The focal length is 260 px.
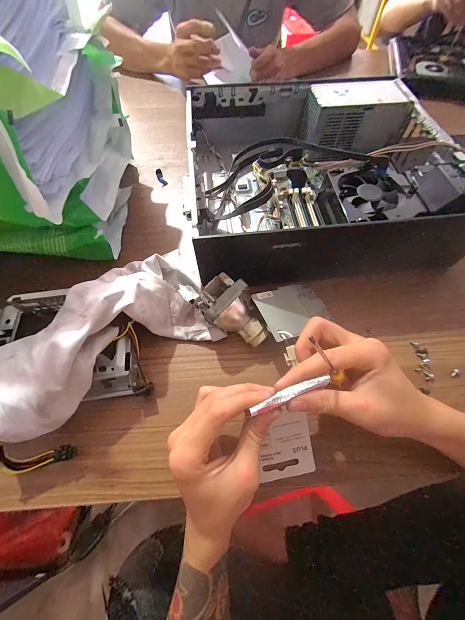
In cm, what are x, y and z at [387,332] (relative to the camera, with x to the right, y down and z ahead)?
(20.1, 2.9, 33.3)

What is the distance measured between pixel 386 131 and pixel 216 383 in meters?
0.510

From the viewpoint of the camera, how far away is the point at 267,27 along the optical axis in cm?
68.4

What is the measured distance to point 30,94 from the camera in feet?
0.773

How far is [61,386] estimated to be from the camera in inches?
9.49

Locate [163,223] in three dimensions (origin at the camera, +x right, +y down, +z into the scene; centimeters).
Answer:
(-11.5, -14.4, 42.9)

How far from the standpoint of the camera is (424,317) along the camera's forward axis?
34.3cm

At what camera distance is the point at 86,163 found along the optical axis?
327 millimetres

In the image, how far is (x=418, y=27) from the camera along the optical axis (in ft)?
2.230

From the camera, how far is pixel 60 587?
75.9 centimetres

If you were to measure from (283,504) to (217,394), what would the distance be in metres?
0.423

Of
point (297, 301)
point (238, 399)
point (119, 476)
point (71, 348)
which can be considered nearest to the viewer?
point (238, 399)

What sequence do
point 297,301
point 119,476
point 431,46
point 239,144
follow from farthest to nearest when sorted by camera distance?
point 431,46 → point 239,144 → point 297,301 → point 119,476

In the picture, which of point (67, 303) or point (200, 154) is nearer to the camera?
point (67, 303)

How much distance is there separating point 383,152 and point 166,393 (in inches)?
16.91

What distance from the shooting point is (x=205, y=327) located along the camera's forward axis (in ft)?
1.058

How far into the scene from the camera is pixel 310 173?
0.451 meters

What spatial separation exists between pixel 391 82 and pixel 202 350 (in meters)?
0.556

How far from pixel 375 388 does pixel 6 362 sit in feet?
1.069

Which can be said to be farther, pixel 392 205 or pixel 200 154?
pixel 200 154

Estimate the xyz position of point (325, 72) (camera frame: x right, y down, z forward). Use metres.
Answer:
(0.250, -0.642, 0.694)

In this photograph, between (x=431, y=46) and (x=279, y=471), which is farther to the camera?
(x=431, y=46)

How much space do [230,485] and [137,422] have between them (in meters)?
0.136
